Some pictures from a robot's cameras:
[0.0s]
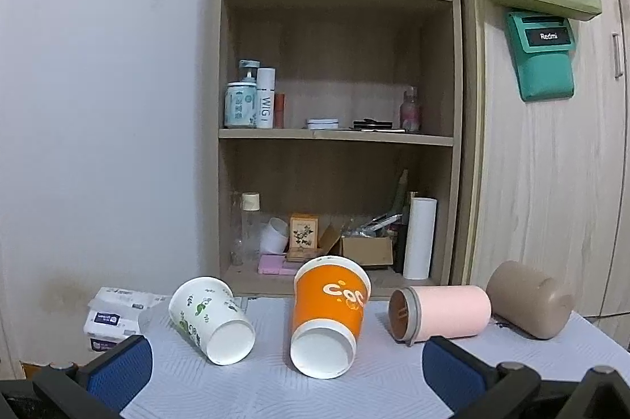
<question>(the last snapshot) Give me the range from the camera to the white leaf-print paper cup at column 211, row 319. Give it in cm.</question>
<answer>approx. 39.5 cm</answer>
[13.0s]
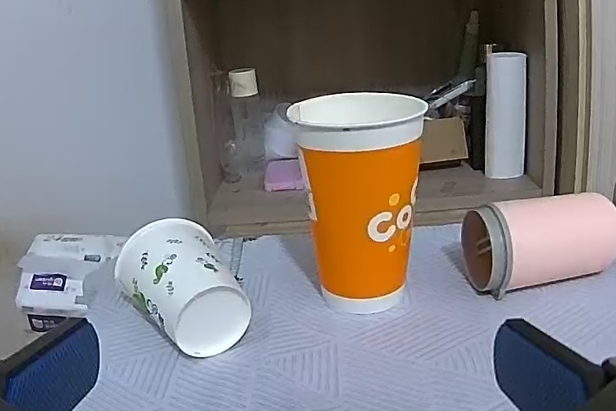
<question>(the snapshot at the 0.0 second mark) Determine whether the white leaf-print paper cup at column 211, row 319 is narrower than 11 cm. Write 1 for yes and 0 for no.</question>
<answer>1</answer>
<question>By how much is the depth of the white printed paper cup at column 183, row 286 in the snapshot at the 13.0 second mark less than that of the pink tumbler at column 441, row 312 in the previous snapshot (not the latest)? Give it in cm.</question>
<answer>6.8 cm</answer>
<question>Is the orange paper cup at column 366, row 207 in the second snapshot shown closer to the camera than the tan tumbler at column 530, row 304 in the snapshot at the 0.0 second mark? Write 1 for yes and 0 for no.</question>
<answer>1</answer>
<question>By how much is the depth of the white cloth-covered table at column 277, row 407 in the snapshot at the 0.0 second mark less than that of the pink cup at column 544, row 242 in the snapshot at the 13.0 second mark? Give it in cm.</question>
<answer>5.9 cm</answer>
